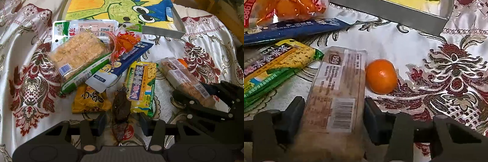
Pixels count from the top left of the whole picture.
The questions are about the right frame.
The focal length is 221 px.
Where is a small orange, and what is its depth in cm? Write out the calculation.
Position in the image: (381, 76)
Edge pixels: (381, 59), (381, 94)
Apparent span = 94 − 59 = 35 px
Real span ≈ 3.3 cm
Depth = focal length × real span ÷ apparent span = 221 × 3.3 ÷ 35 = 20.8 cm
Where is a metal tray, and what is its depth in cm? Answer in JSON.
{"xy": [390, 15], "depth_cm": 28.0}
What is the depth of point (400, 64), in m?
0.228
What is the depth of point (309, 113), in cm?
11.5
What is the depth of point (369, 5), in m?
0.281
